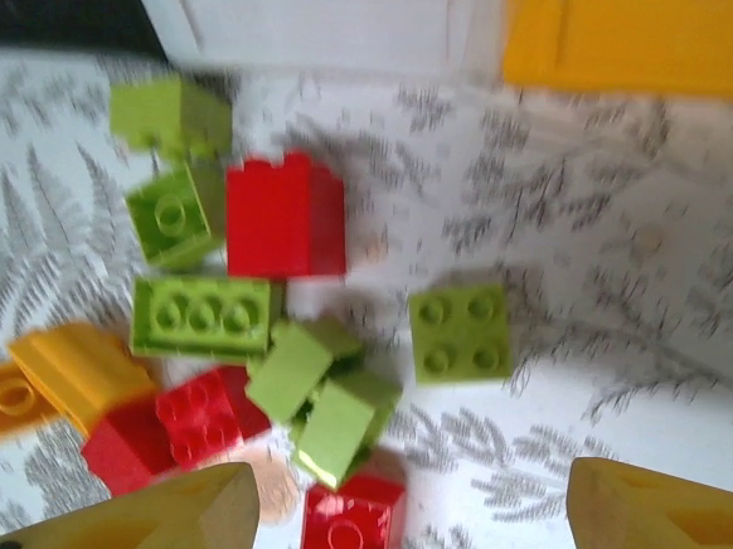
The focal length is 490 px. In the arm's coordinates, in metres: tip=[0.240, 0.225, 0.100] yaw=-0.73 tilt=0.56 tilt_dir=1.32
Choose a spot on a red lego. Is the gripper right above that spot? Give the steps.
Red lego: pixel (286, 207)
Going straight down, the gripper lands at: (477, 404)
Gap right in the picture ≈ -0.057 m
Gap up in the picture ≈ 0.070 m
Picture right, in the arm's axes = (cos(yaw), sin(yaw)) = (cos(-0.73), sin(-0.73)) = (0.745, -0.667)
Picture up, in the arm's axes = (-sin(yaw), cos(yaw)) = (0.667, 0.745)
Move = gap right × picture right + gap up × picture up = -0.057 × (0.745, -0.667) + 0.070 × (0.667, 0.745) = (0.004, 0.090) m
Goal = tip + move = (0.240, 0.225) + (0.004, 0.090) = (0.244, 0.315) m
Distance to move = √(0.004² + 0.090²) = 0.090 m
Lined up (within 0.02 m)? 0.090 ≥ 0.02, so no
